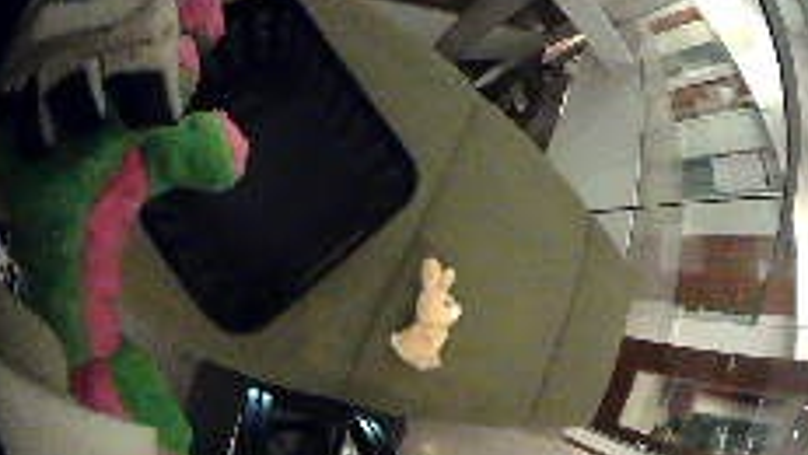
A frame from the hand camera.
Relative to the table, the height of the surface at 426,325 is 62 millimetres.
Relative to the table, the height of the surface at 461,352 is 0 millimetres.
